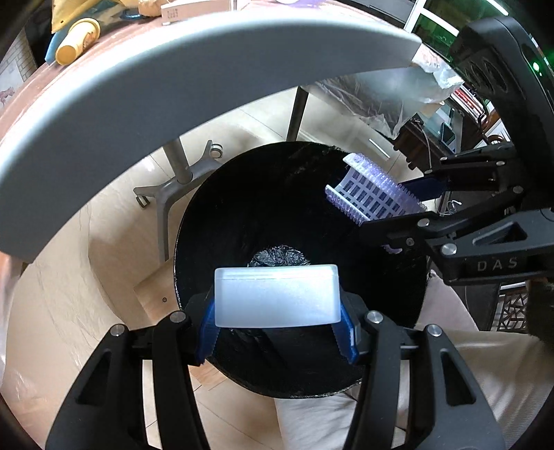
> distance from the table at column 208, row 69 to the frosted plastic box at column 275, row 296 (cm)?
8.5 cm
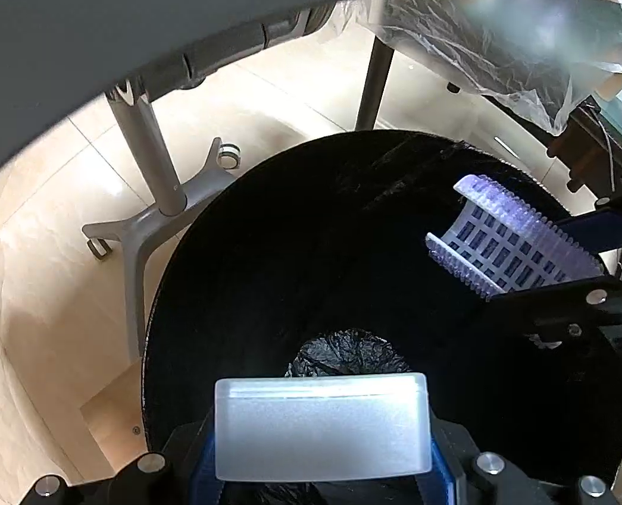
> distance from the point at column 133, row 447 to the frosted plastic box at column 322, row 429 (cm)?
33.4 cm
